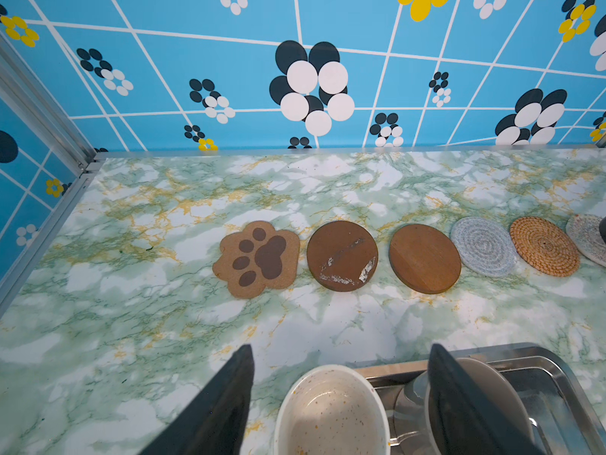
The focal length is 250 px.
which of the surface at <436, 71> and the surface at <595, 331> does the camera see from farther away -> The surface at <436, 71>
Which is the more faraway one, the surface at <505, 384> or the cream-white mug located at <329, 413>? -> The cream-white mug located at <329, 413>
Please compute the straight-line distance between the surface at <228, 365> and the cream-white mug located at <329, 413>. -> 0.253 m
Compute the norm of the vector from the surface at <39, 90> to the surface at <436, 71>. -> 0.692 m
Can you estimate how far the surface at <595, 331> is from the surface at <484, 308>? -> 0.149 m
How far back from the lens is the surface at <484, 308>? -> 0.332 m
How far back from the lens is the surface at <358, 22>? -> 0.390 m
